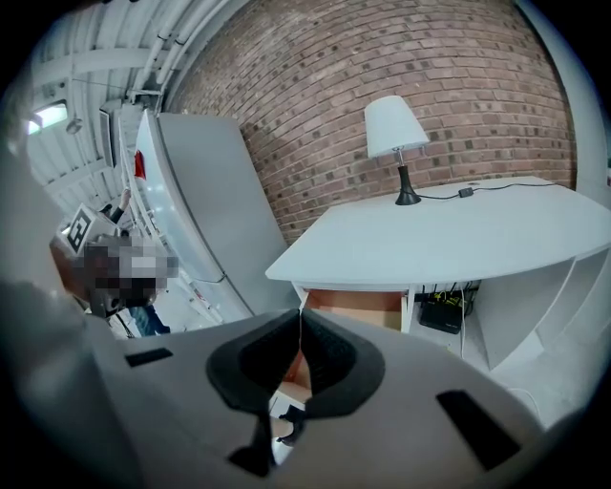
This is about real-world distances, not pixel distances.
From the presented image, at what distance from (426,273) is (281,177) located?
0.898 metres

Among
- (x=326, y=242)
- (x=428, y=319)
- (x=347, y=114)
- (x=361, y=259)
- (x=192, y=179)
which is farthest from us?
(x=428, y=319)

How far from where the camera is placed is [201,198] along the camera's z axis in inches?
21.58

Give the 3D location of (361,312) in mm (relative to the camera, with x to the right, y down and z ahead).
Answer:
(182, 238, 417)

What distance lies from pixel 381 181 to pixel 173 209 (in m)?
0.952

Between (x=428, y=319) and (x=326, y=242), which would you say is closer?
(x=326, y=242)

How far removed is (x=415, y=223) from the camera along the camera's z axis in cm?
33.0

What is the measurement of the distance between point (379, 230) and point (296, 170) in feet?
2.108

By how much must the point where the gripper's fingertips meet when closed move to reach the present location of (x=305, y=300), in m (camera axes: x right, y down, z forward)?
(0.010, 0.144, 0.333)

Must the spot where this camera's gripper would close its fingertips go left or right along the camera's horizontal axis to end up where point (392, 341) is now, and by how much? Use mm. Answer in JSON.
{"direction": "right", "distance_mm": 49}

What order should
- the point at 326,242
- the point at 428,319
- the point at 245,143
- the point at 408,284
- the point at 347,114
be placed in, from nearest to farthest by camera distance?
the point at 408,284 < the point at 326,242 < the point at 347,114 < the point at 428,319 < the point at 245,143

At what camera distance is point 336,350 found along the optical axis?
0.212ft

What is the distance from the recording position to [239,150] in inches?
29.41

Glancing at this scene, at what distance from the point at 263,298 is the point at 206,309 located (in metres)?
0.588

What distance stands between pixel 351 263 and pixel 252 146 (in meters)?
0.987

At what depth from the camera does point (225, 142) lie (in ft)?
2.180

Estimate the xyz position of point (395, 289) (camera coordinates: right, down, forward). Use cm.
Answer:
(21.4, 12.0, 29.7)

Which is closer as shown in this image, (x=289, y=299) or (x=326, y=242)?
(x=326, y=242)

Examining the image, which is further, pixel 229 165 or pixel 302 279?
pixel 229 165

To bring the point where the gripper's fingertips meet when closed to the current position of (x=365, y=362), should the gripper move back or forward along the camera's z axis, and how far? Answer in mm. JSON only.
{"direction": "back", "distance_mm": 63}

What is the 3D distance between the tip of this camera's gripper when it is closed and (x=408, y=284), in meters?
0.198

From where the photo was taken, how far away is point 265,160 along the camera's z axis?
866mm

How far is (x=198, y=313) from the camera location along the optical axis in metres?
1.497

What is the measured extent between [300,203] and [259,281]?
0.538 m

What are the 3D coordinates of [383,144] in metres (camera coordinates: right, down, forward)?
(0.238, -0.288, 0.361)

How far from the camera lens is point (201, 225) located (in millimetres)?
541

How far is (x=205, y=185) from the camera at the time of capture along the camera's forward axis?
0.566 metres
